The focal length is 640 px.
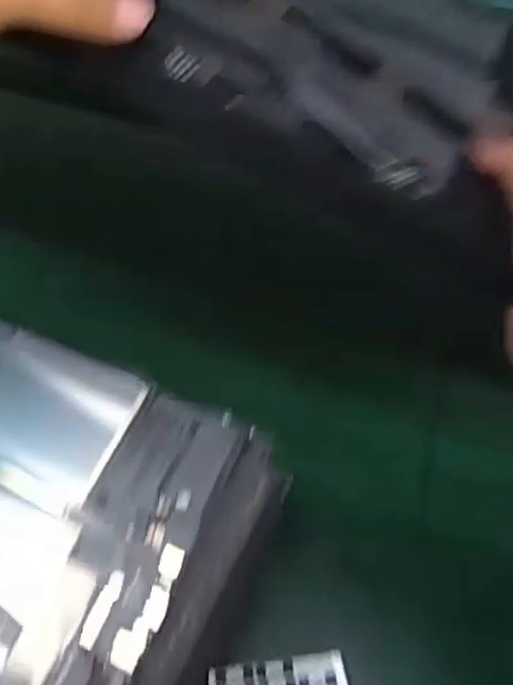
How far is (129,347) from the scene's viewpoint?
42.0cm

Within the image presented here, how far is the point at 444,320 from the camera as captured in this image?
1.298ft

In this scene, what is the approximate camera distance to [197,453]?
258 millimetres

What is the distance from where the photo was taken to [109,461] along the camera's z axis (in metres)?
0.257

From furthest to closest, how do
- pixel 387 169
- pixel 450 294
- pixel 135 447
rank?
1. pixel 450 294
2. pixel 135 447
3. pixel 387 169

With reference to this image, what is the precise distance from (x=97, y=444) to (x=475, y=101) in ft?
0.696

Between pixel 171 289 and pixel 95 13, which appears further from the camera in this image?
pixel 171 289

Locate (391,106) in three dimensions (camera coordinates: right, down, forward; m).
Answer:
(0.055, -0.096, 0.255)

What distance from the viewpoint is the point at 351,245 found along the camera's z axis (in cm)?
40.9

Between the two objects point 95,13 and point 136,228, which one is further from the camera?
point 136,228

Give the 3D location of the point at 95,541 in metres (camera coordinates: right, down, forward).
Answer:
(-0.059, 0.072, 0.243)

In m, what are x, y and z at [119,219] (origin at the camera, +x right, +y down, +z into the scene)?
(-0.090, -0.080, 0.409)

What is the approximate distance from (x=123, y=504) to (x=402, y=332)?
8.79 inches

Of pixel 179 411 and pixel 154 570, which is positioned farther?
pixel 179 411

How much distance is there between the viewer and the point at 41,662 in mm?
224

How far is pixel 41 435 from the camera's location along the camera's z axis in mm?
264

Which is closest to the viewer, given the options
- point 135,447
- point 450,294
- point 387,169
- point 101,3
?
point 101,3

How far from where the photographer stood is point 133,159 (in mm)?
397

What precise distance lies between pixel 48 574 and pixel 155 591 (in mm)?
39

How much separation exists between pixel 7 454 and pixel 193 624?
3.79 inches

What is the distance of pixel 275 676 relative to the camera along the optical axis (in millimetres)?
359

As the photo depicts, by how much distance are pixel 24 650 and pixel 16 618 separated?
10 mm

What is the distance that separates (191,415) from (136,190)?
0.659 feet
